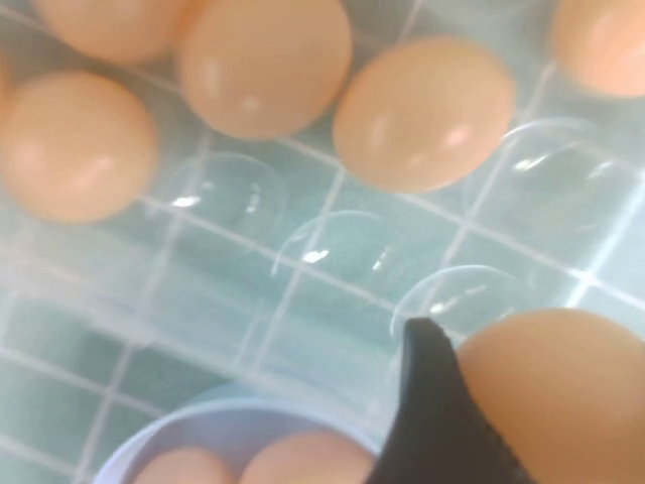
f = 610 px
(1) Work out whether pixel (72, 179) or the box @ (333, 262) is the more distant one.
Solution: The box @ (333, 262).
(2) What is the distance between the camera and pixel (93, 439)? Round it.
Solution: 25 cm.
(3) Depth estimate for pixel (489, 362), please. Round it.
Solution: 12 cm.
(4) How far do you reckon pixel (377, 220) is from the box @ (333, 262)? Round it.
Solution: 2 cm.
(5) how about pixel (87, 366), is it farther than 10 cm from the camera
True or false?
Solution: True.
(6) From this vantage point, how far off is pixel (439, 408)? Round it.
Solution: 8 cm.
